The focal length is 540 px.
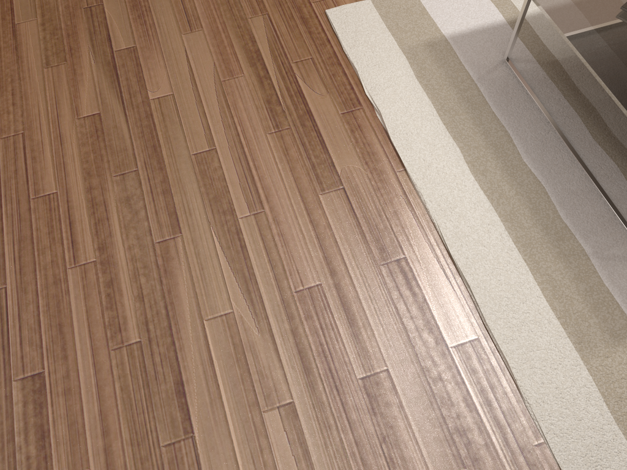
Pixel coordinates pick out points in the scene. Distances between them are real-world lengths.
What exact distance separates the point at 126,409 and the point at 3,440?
304 millimetres

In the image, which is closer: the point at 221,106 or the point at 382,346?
the point at 382,346

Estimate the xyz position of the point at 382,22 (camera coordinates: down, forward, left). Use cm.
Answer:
(-80, 204, -26)

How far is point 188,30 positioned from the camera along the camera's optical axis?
2.06 metres

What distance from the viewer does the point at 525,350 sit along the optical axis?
1.42 m

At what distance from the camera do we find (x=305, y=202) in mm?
1667

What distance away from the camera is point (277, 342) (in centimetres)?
145

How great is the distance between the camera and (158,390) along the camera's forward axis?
1.40 metres

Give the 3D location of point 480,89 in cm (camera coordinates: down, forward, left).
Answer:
(-50, 186, -57)

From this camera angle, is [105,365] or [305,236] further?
[305,236]

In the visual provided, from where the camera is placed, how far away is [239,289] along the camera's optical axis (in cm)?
153

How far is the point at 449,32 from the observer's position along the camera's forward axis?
200cm

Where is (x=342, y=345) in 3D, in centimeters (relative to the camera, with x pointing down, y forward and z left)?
(29, 144, -8)

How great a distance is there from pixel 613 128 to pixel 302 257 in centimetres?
110

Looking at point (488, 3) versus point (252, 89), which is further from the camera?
point (488, 3)

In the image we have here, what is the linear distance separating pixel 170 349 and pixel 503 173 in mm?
1118

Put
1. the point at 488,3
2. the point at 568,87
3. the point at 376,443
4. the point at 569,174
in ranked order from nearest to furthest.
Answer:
the point at 376,443
the point at 569,174
the point at 568,87
the point at 488,3

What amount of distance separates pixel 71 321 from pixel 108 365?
174 millimetres

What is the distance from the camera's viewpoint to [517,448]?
1.31 m

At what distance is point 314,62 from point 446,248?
2.81 feet

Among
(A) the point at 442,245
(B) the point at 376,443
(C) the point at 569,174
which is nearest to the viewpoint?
(B) the point at 376,443

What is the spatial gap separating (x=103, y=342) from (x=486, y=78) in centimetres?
150

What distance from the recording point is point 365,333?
1457mm
